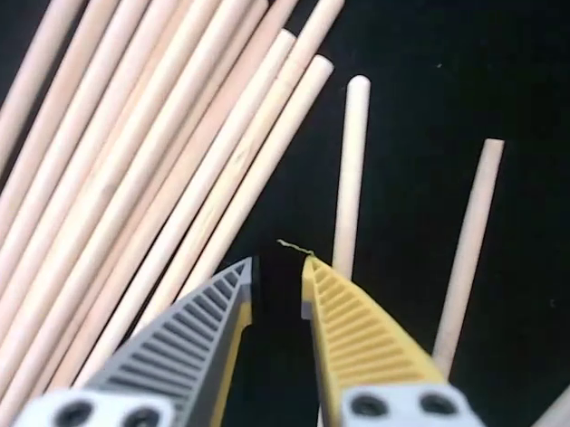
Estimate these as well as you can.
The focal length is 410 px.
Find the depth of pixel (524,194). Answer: Maybe 12.7 centimetres.
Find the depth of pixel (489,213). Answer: Maybe 13.0 centimetres.
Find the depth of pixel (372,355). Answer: Maybe 9.2 centimetres.
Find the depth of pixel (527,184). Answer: Maybe 12.6 centimetres.
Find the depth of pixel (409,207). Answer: Maybe 13.1 centimetres.
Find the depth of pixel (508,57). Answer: Maybe 11.8 centimetres.
